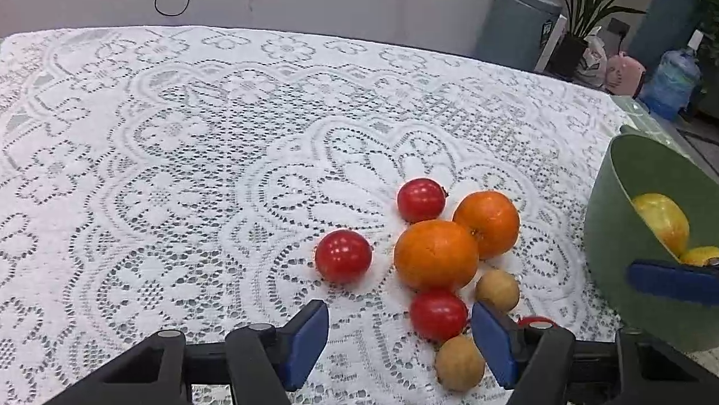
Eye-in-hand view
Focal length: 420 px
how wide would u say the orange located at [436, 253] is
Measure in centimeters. My estimate is 4.6 cm.
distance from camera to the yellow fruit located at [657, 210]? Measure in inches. 11.2 in from the camera.
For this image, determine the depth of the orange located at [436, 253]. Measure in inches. That's 8.6 in.
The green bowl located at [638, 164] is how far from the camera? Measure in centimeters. Roughly 32.4 cm from the viewpoint.
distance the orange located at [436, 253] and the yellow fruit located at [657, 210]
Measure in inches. Around 7.7 in, point to point.
